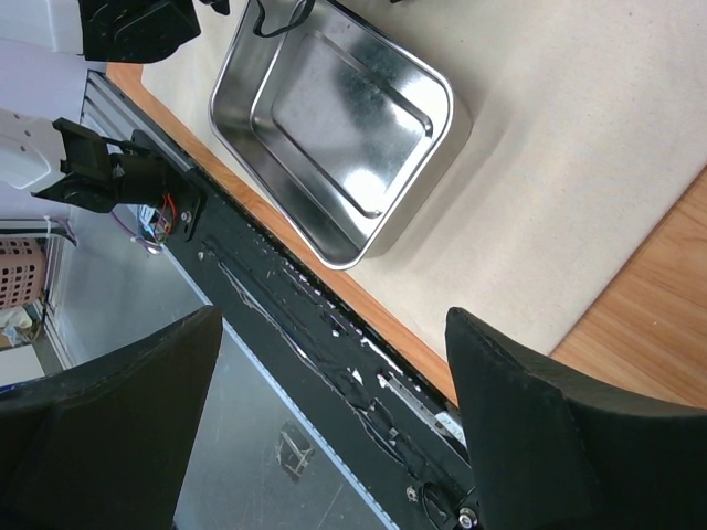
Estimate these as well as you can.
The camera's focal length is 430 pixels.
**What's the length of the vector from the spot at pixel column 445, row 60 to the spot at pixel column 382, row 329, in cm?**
21.4

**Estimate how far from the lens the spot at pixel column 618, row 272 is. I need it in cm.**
24.9

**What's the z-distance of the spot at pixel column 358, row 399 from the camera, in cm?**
38.4

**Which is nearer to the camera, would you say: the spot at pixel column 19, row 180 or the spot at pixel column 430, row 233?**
spot at pixel column 430, row 233

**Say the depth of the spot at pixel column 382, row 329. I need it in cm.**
36.2

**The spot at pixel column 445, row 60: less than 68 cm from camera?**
Yes

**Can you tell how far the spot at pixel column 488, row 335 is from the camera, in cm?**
11.4

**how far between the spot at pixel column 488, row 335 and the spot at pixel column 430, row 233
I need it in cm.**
21.7

